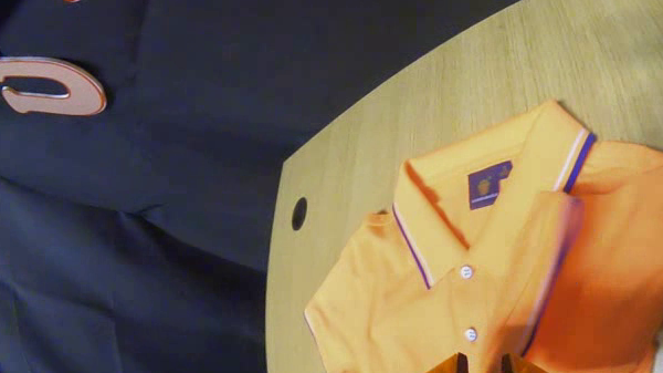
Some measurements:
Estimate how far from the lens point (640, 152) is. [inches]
The camera is 5 in from point (640, 152).
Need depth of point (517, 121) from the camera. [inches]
I'd estimate 8 in.
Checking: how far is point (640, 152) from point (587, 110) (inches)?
I'd say 2 in.
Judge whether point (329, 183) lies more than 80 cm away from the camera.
Nope.
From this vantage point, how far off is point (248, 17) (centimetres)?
Estimated at 30 cm.
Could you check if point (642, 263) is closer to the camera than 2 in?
Nope.
